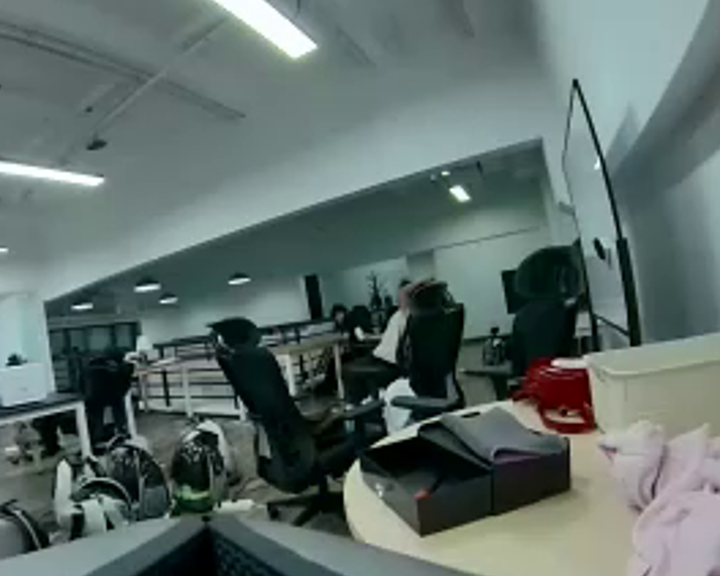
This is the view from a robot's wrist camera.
### I want to know how far point [432, 118] is from point [301, 427]. Give it in meters. Roughly is fine. Leave out the unit.
3.0

### Which one is more in the foreground, point [249, 146] or point [456, 544]?
point [456, 544]

### What's the camera's distance to point [225, 356] in meters? Roughly is fine. Leave out the unit.
1.7

### How far away does point [383, 75] sit from the point where this was shot in meters? Roughly is fine. Leave out the unit.
3.8

